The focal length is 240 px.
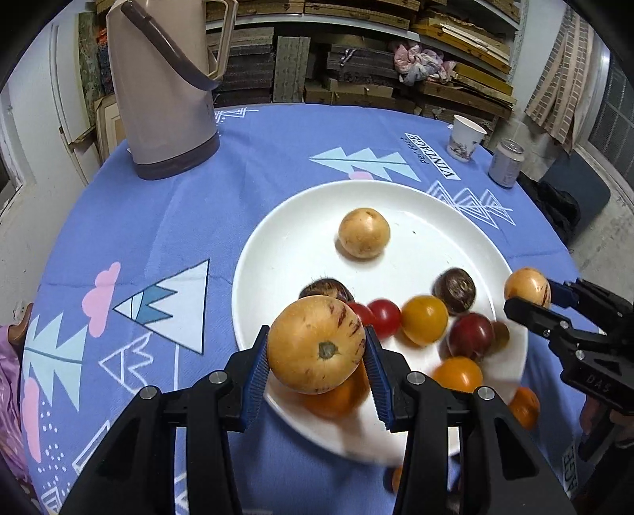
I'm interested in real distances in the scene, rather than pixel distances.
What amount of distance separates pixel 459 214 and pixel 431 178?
137 millimetres

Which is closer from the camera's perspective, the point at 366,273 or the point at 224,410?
the point at 224,410

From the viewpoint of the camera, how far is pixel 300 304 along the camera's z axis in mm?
106

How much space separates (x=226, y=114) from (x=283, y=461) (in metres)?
0.57

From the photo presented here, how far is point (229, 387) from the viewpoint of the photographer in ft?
0.24

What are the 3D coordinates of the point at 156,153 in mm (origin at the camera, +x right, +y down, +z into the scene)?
(-234, -168, 266)

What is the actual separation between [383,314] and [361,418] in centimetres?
7.4

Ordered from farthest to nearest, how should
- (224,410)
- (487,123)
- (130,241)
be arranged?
(487,123) > (130,241) > (224,410)

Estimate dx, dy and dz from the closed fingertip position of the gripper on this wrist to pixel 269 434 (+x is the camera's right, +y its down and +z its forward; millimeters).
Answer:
(-33, 78, 7)

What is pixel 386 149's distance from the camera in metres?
0.38

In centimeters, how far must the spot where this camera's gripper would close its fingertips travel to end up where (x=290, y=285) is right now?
7.4

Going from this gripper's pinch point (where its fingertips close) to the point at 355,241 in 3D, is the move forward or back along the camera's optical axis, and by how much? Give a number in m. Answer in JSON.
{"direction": "forward", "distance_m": 0.070}

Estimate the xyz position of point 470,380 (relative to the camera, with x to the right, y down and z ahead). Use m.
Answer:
(0.101, 0.073, 0.126)

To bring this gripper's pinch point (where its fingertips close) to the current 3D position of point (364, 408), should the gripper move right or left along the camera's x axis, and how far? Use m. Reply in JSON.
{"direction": "right", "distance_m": 0.032}

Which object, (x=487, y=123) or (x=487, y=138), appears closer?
(x=487, y=123)

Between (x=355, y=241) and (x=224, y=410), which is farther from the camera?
(x=355, y=241)

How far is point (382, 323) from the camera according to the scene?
0.519ft

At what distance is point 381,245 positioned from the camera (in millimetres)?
204

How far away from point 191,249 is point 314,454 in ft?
0.70

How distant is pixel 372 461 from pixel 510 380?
5.13 inches

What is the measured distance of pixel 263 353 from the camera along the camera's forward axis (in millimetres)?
100

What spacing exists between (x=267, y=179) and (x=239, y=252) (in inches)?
4.79

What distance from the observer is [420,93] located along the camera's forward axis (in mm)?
987

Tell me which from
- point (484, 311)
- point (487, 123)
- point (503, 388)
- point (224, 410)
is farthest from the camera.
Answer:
point (487, 123)

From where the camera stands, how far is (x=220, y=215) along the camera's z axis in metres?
0.25

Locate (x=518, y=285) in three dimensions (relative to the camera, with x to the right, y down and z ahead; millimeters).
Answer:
(143, 12, 131)

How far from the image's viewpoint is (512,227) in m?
0.29
